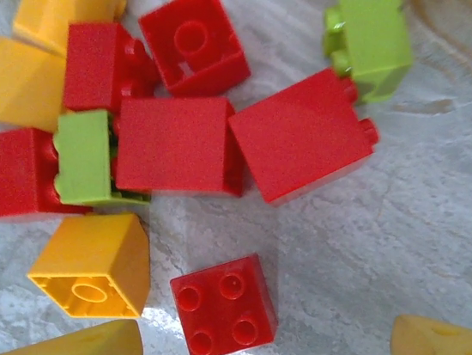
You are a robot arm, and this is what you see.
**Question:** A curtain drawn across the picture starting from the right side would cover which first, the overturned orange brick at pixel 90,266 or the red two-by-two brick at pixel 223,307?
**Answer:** The red two-by-two brick.

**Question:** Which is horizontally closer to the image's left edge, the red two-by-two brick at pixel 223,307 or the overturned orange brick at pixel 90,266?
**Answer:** The overturned orange brick.

